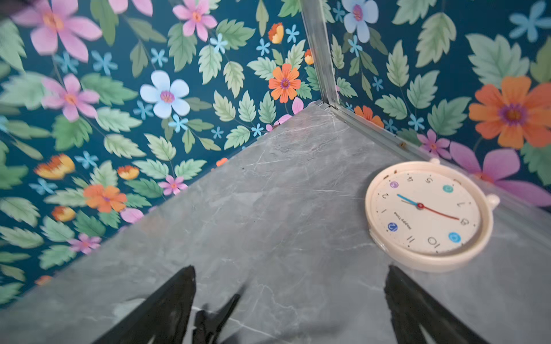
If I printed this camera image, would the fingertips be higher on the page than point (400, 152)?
no

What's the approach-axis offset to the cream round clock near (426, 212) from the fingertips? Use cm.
11.6

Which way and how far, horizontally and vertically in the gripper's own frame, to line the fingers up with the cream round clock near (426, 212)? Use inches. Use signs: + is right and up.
(6.4, -2.1)

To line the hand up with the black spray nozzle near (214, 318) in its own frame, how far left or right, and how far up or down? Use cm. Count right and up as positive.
(-9.3, -19.1)

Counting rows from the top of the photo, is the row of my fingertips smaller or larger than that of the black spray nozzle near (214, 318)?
smaller

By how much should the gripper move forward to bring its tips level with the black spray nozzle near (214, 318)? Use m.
0.081

